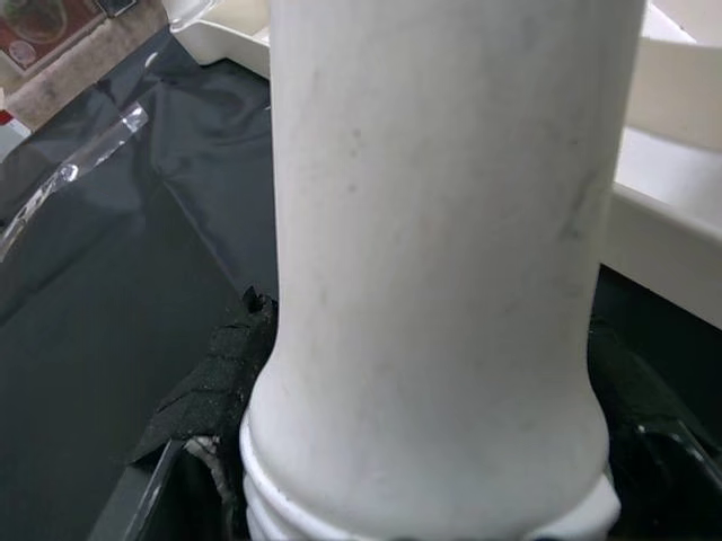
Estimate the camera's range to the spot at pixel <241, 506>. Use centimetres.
about 6.1cm
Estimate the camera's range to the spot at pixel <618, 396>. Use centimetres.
about 6.4cm
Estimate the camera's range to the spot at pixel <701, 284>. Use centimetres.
about 10.8cm
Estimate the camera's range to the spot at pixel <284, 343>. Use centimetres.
about 6.1cm
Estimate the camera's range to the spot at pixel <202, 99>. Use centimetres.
about 34.8cm
